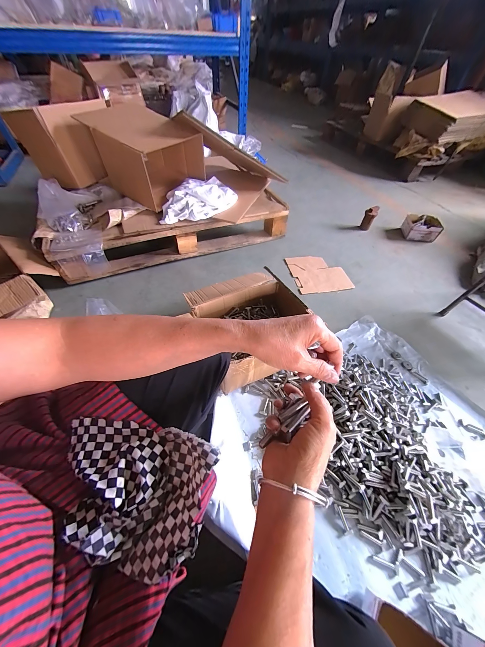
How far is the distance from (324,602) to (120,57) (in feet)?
9.451

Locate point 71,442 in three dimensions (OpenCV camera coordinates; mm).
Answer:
(-206, 144, 280)

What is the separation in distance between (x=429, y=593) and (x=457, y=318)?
0.916 m

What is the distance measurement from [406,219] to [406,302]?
28.56 inches

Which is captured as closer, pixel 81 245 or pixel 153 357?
pixel 153 357

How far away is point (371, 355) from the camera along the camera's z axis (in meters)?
0.833

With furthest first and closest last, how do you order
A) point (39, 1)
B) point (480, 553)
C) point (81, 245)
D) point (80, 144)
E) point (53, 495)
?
point (39, 1), point (80, 144), point (81, 245), point (480, 553), point (53, 495)

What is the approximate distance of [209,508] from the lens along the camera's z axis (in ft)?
1.457

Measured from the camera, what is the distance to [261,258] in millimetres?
1193

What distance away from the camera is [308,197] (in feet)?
5.342

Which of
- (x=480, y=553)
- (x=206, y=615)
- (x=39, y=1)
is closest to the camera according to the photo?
(x=206, y=615)

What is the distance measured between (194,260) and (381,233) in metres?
1.137

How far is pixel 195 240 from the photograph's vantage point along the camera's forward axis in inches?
43.47

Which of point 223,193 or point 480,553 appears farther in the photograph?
point 223,193

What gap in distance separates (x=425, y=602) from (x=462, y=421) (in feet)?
1.498

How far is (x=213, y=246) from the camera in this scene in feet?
3.887

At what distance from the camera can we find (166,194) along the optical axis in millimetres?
1077

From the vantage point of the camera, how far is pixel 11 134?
5.703 ft

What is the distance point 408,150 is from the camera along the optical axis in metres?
1.833

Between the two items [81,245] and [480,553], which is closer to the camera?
[480,553]

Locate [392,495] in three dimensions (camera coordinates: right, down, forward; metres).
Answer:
(0.358, 0.409, 0.552)

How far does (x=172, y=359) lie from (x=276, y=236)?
47.12 inches

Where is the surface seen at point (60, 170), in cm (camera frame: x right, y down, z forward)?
(-85.3, -71.6, 108.5)
